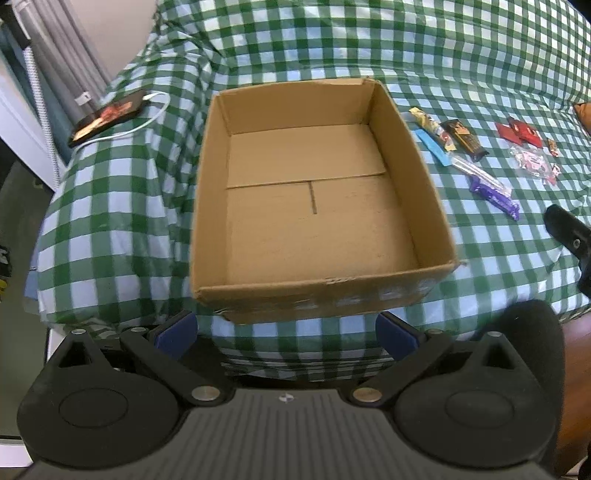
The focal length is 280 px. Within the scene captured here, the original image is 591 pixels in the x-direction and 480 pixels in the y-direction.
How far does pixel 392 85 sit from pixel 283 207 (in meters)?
0.46

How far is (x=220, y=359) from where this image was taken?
407 mm

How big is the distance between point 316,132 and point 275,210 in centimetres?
18.3

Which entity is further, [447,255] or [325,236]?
[325,236]

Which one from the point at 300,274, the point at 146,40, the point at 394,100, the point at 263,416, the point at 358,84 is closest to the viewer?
the point at 263,416

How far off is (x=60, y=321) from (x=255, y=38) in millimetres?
689

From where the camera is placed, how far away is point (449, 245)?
260 millimetres

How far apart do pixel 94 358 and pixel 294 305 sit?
0.25 meters

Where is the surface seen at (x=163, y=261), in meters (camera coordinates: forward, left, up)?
(0.351, 0.172, -0.020)

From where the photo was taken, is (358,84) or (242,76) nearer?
(358,84)

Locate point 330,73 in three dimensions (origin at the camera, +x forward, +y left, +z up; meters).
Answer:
(0.581, -0.104, 0.431)

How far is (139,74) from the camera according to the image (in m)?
0.43

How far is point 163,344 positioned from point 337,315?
297 mm

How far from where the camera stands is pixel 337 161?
44.1 centimetres

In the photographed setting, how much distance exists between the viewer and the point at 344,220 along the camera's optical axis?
1.288 feet

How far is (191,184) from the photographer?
466 millimetres

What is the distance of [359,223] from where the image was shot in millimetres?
389

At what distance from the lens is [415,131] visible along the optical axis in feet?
1.62

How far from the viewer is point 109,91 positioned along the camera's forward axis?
41.5 cm

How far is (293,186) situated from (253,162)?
0.09m

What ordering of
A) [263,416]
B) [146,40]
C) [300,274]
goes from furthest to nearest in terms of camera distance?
[146,40] → [300,274] → [263,416]

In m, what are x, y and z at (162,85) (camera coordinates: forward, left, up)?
(0.421, 0.241, 0.310)

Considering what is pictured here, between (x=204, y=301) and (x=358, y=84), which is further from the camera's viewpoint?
(x=358, y=84)
